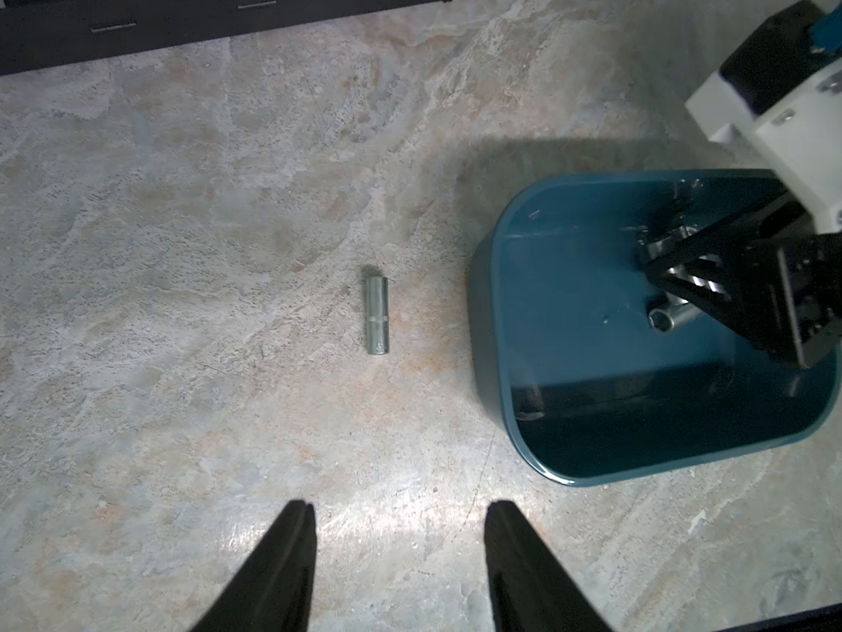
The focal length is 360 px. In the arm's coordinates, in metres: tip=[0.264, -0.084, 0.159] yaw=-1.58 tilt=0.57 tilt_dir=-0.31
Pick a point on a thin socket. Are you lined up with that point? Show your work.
Thin socket: at (376, 285)
Going straight down, the gripper lands at: (359, 410)
Gap right in the image ≈ 0.009 m
Gap up in the image ≈ 0.077 m
Image right, in the arm's axes = (cos(yaw), sin(yaw)) = (cos(-1.58), sin(-1.58)) = (-0.009, -1.000)
Image up, in the arm's axes = (-sin(yaw), cos(yaw)) = (1.000, -0.009)
Move = gap right * image right + gap up * image up = 0.009 * (-0.009, -1.000) + 0.077 * (1.000, -0.009) = (0.077, -0.010) m
Target = tip + move = (0.264, -0.084) + (0.077, -0.010) = (0.341, -0.094) m
Length of the move = sqrt(0.077^2 + (-0.010)^2) = 0.078 m
Lined up (within 0.02 m)? 0.078 >= 0.02, so no
